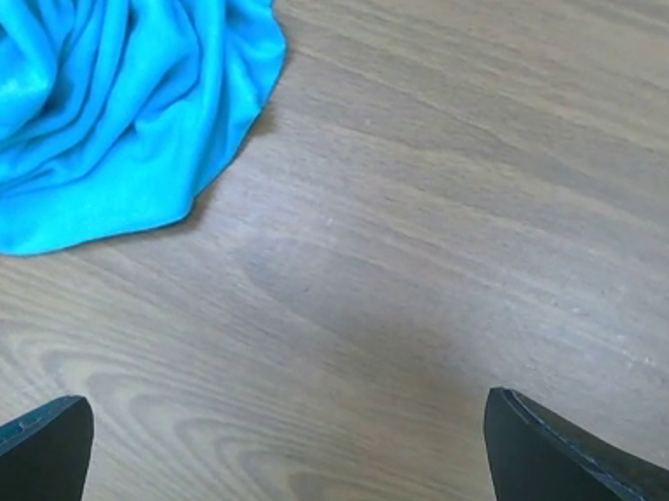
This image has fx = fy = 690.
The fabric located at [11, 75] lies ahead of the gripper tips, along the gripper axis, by 127 millimeters.
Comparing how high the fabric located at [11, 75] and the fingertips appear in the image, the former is higher.
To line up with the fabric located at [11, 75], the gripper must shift left.
